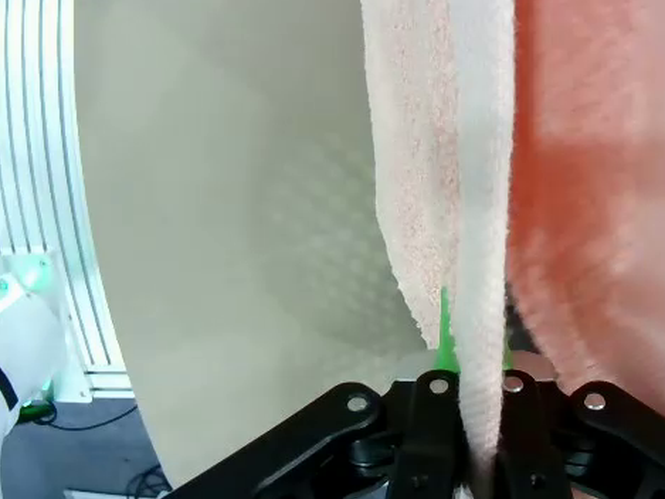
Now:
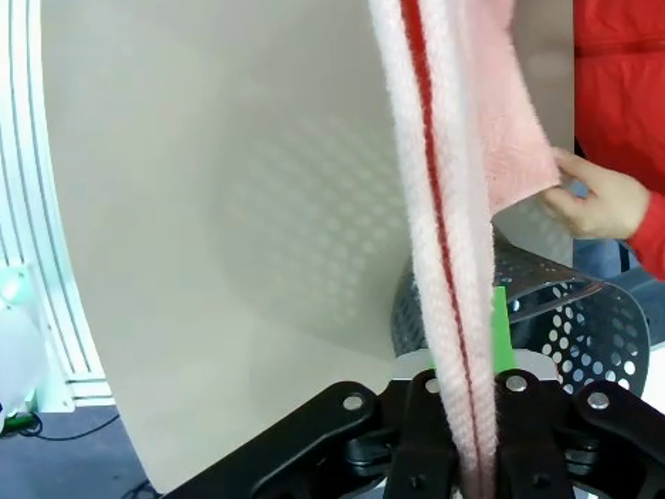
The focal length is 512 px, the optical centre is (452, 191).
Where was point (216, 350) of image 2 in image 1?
[243, 353]
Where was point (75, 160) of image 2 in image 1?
[105, 154]
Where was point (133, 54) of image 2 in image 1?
[170, 48]
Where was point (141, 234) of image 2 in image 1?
[171, 233]
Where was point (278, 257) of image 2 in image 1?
[313, 263]
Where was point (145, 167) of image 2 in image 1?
[178, 165]
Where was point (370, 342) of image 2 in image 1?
[401, 352]
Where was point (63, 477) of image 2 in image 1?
[72, 457]
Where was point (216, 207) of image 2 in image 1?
[251, 209]
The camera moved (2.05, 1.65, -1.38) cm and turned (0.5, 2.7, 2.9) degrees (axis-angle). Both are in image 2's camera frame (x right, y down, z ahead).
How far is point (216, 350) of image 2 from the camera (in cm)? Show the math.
In image 1: (243, 353)
Lens distortion: too large to triangulate
Estimated depth ≈ 51.8 cm
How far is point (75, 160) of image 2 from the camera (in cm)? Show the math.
In image 1: (105, 154)
Lens distortion: too large to triangulate
Estimated depth ≈ 42.6 cm
